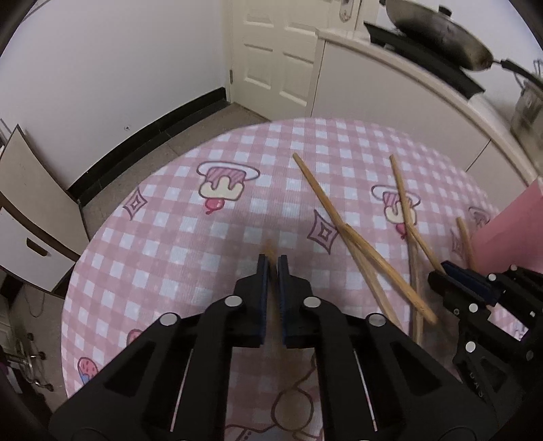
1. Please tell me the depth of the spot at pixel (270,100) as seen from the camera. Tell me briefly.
Somewhere near 120.2 centimeters.
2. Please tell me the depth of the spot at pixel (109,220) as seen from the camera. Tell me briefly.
Somewhere near 13.9 centimeters.
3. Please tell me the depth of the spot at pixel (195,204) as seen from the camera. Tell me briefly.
Somewhere near 15.2 centimeters.
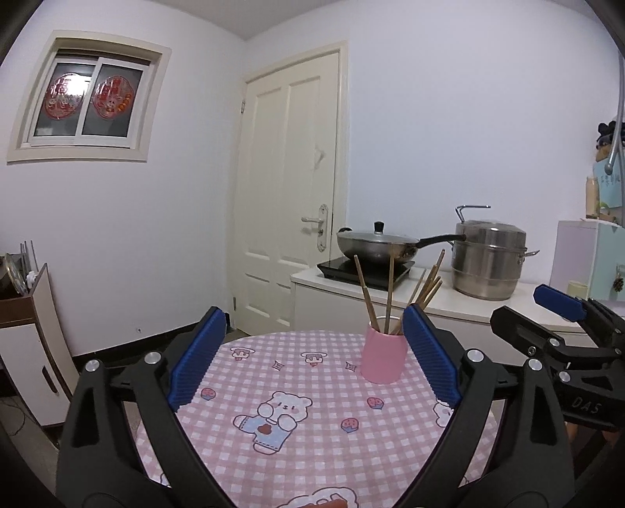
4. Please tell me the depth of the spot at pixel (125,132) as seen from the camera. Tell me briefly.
Somewhere near 107.4 centimeters.
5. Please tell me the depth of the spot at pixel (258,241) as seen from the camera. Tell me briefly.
Somewhere near 160.4 centimeters.
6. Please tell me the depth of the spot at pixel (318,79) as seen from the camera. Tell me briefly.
Somewhere near 124.4 centimeters.
